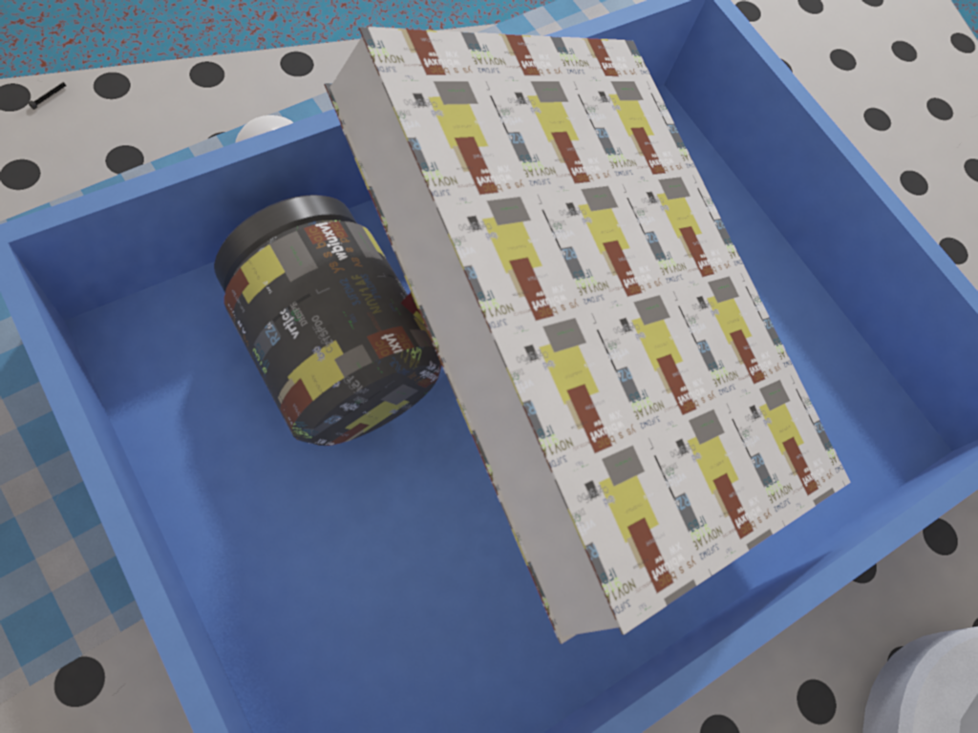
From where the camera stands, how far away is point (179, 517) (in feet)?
1.209

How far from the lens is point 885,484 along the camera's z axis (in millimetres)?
431

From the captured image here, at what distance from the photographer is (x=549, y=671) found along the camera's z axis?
36.7 centimetres

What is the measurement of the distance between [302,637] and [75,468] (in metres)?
0.132

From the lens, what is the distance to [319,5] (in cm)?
140.1

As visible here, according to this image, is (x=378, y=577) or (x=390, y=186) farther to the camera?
(x=378, y=577)

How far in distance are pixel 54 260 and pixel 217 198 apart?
0.247 feet

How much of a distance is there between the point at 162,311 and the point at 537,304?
21.7 centimetres

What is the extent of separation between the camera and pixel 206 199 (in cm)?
37.6

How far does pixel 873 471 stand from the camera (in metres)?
0.433

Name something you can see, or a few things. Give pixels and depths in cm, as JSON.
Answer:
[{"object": "bolt", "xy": [46, 95], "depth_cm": 44.6}, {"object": "book", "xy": [584, 312], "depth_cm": 30.0}]

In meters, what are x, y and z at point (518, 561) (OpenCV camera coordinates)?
(0.014, 0.093, 0.385)

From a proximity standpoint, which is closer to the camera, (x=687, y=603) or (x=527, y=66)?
(x=527, y=66)

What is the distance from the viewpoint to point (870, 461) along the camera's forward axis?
0.435 metres

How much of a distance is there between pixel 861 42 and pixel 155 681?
0.591 metres

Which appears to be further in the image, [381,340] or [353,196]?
[353,196]

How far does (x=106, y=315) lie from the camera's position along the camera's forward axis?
1.317 ft

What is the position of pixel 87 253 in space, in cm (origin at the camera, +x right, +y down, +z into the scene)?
(-18.1, -5.1, 36.3)
